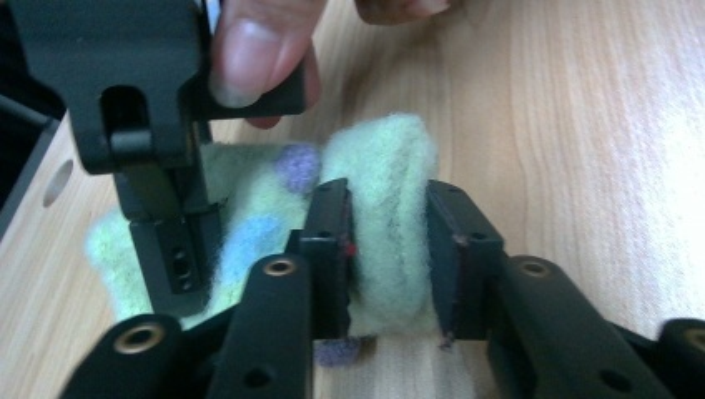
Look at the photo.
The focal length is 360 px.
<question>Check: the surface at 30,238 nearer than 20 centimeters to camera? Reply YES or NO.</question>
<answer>NO</answer>
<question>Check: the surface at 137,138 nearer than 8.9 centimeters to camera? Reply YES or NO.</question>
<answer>YES</answer>
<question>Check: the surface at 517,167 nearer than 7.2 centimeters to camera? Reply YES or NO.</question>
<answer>NO</answer>
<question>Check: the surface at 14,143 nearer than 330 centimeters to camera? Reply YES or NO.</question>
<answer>YES</answer>
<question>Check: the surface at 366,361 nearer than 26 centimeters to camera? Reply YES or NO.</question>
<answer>YES</answer>
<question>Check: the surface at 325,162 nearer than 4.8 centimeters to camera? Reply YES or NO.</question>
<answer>NO</answer>
